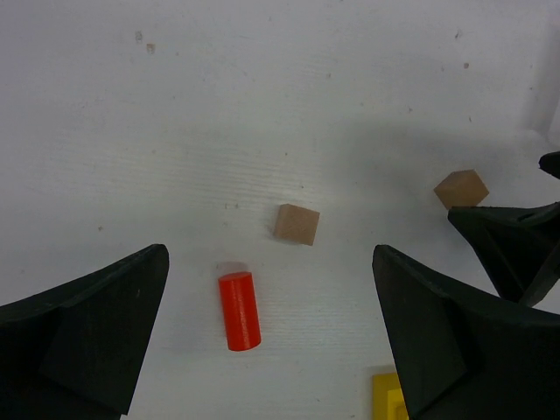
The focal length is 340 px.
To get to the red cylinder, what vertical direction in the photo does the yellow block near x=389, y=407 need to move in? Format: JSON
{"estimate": "up"}
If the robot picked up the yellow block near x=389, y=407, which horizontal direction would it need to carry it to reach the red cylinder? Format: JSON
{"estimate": "left"}
